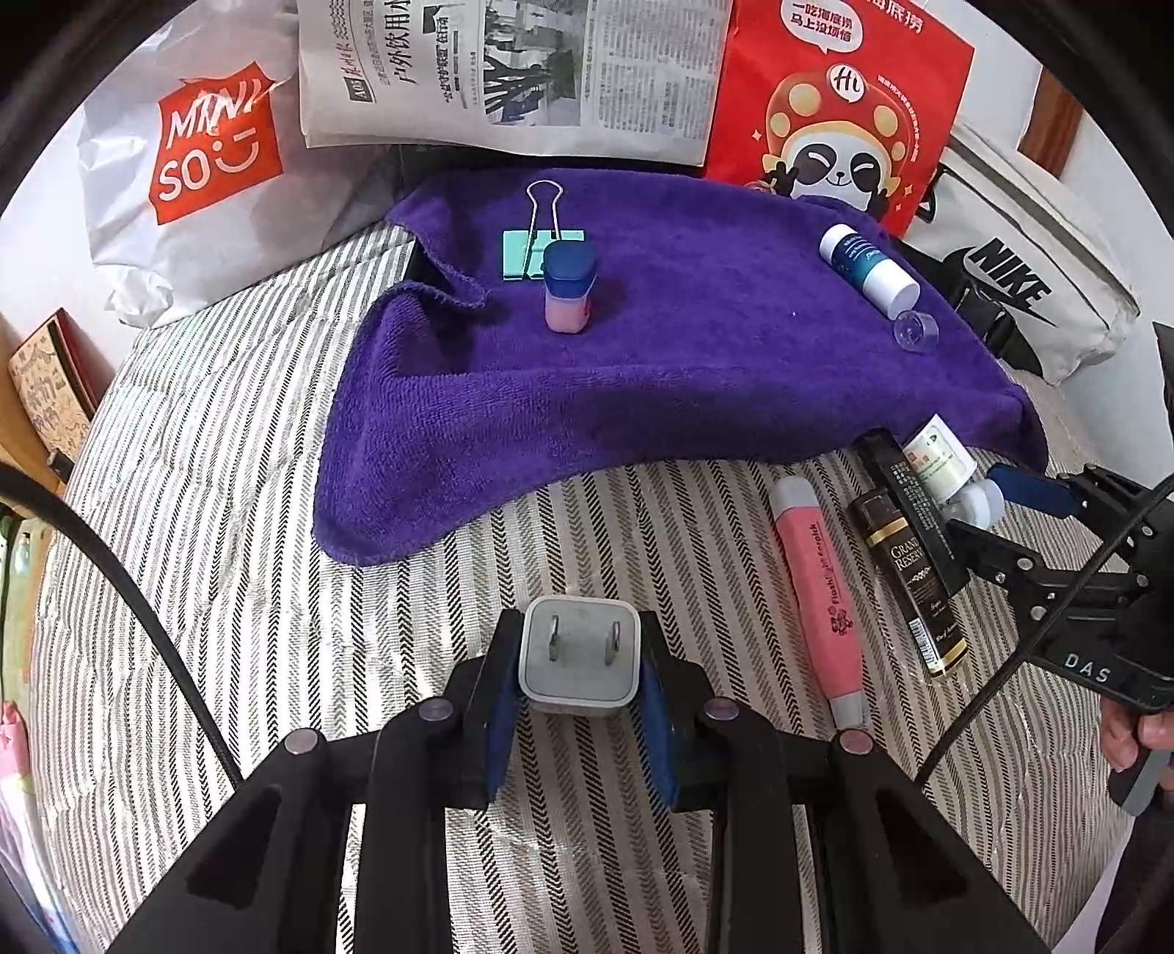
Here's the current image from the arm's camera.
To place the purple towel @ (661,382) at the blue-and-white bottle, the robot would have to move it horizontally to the right in the image.
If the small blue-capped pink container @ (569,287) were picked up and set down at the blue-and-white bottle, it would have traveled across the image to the right.
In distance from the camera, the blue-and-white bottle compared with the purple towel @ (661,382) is farther.
